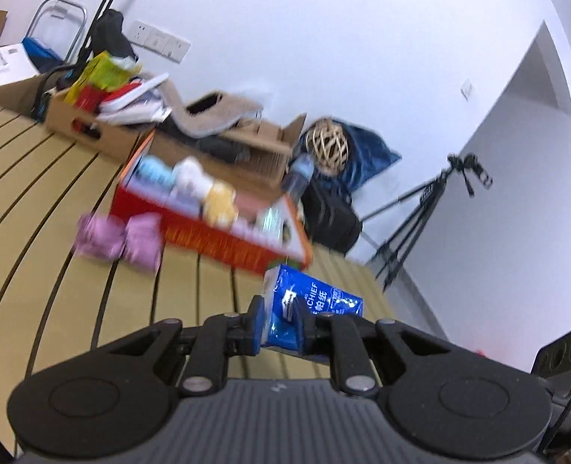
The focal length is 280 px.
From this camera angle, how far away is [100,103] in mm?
406

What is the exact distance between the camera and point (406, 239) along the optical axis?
126.3 centimetres

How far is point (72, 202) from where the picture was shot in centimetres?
31.8

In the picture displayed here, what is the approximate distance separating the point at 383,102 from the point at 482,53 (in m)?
0.740

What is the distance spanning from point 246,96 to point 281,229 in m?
0.703

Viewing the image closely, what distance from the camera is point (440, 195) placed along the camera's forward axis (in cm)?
105.6

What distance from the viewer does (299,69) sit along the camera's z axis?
3.151 feet

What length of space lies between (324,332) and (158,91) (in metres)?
0.654

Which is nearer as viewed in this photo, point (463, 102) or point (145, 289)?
point (145, 289)

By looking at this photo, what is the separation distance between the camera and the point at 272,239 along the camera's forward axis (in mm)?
494

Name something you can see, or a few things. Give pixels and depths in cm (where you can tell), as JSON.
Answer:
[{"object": "tripod", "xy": [423, 217], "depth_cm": 109.0}, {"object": "red cardboard box", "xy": [222, 243], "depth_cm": 40.8}, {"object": "slatted table", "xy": [58, 209], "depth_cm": 29.0}, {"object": "blue tissue pack", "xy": [311, 307]}, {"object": "woven ball", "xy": [328, 146], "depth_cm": 100.3}, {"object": "black bag", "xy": [330, 221], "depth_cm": 69.9}]

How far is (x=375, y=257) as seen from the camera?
1.249m

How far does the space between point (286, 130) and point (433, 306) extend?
2.030m

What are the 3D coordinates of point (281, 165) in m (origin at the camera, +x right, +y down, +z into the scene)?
(-0.010, -0.188, 0.768)

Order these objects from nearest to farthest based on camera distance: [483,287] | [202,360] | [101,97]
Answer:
1. [202,360]
2. [101,97]
3. [483,287]

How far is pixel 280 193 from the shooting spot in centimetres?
63.2

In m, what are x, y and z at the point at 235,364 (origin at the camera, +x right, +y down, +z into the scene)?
(-0.059, 0.159, 0.305)

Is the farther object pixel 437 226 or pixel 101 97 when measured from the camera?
pixel 437 226
